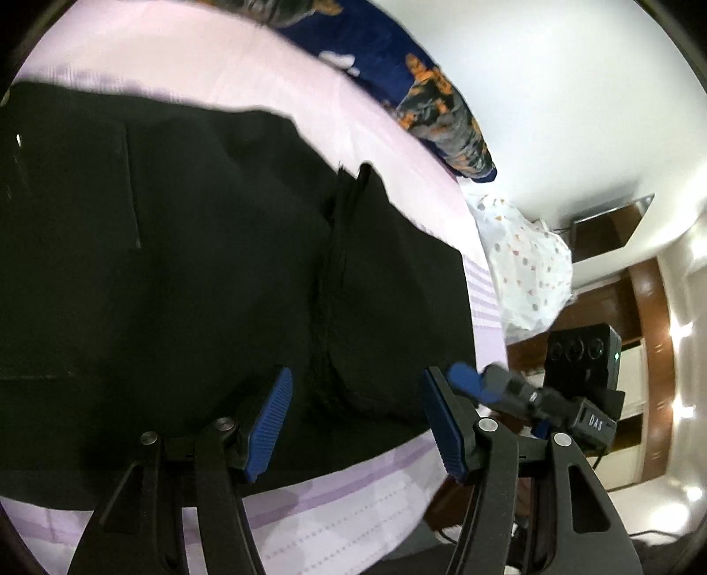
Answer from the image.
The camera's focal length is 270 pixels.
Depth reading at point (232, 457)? 0.062 metres.
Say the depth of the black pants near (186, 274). 0.106 metres.
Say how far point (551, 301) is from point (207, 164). 1.313 metres.
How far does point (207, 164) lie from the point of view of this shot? 0.116 metres.
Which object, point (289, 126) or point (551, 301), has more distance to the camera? Point (551, 301).
